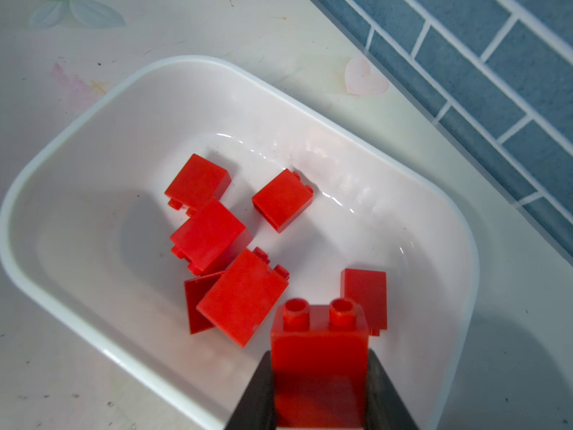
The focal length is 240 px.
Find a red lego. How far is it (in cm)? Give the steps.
Position in the image: (283, 199)
Opposite edges: (263, 217), (301, 182)
Size in the image = √((301 − 263)² + (217 − 182)²) = 52 px
True size ≈ 4.0 cm
Depth = focal length × true size ÷ size in the image = 240 × 4.0 ÷ 52 = 18.5 cm
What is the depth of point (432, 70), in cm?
26.1
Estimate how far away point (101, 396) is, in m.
0.155
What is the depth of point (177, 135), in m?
0.191
